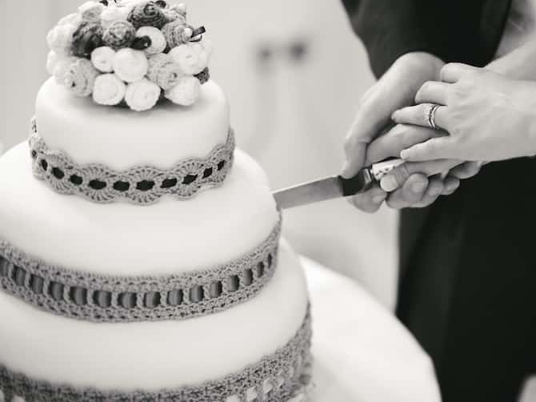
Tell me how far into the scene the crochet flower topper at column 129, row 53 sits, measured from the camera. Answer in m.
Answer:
0.955m
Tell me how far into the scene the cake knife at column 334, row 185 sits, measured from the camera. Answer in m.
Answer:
1.121m
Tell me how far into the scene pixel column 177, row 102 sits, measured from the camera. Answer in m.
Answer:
0.982m
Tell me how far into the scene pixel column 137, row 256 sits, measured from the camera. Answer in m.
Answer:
0.953m
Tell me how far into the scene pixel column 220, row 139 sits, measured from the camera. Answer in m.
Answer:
1.005m
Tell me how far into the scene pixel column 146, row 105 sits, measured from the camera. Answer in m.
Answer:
0.965m
